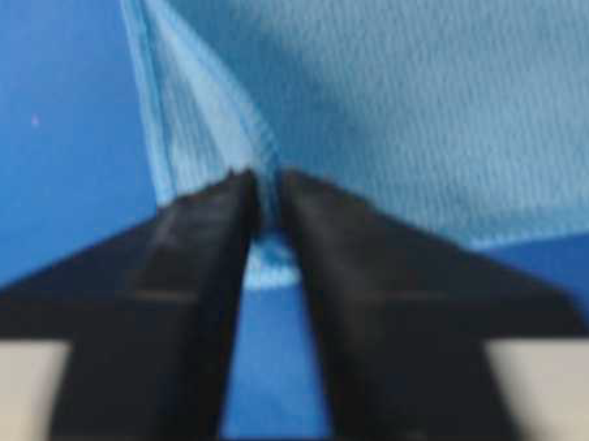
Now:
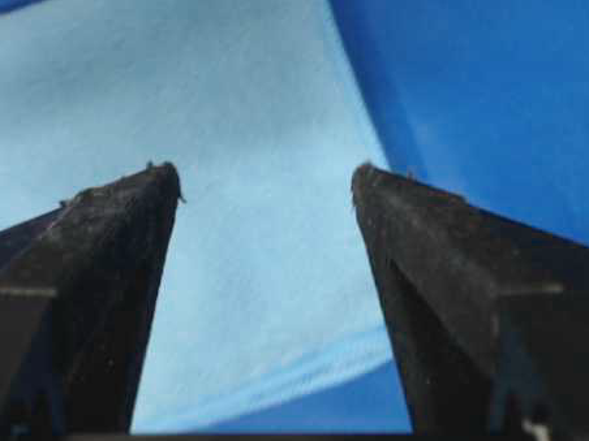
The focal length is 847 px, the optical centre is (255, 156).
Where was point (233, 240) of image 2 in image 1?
out of view
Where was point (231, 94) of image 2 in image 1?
out of view
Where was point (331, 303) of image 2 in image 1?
out of view
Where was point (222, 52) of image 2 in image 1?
out of view
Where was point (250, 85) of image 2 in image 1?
out of view
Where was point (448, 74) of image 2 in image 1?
out of view
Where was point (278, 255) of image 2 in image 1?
out of view
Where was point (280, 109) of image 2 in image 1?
out of view
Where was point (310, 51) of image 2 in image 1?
out of view
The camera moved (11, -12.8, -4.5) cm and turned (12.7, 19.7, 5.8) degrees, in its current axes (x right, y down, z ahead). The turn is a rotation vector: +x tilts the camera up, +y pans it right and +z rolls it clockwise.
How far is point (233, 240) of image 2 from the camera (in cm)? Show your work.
Same point in image 1: out of view, so can't triangulate
Estimated depth ≈ 26.9 cm
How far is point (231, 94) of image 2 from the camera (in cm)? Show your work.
Same point in image 1: out of view, so can't triangulate
Estimated depth ≈ 27.6 cm
